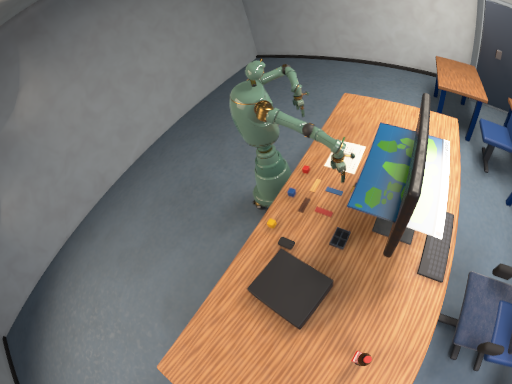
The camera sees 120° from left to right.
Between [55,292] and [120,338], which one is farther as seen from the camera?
[55,292]

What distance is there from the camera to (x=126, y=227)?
2971 millimetres

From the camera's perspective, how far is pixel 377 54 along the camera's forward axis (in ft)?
13.270

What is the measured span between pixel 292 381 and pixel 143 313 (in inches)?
71.84

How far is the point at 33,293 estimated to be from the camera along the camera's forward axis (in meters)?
2.602

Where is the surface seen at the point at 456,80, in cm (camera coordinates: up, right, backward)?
(144.7, 260.2, -217.0)

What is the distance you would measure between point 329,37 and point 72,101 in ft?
16.424

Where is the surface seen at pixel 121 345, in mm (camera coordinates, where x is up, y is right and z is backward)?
(-1596, -1398, -1913)

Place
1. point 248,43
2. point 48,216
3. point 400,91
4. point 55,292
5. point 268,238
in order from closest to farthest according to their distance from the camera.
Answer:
point 268,238 → point 55,292 → point 48,216 → point 400,91 → point 248,43

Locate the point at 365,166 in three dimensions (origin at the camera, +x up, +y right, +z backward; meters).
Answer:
(0.129, 0.553, -1.143)

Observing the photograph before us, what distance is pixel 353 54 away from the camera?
14.335 ft

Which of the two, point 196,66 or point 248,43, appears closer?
point 196,66

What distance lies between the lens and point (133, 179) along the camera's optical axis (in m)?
3.627

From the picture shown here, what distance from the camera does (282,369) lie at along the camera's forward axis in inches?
38.63

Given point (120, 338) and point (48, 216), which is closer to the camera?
point (120, 338)

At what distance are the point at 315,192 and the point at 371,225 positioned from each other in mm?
447

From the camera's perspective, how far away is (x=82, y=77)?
2.692m

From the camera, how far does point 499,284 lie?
1015mm

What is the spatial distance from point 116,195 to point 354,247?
357.7cm

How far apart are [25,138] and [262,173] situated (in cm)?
330.3

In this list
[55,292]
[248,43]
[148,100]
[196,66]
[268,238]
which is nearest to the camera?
[268,238]

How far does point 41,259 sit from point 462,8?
8.265 meters

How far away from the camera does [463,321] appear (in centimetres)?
100.0
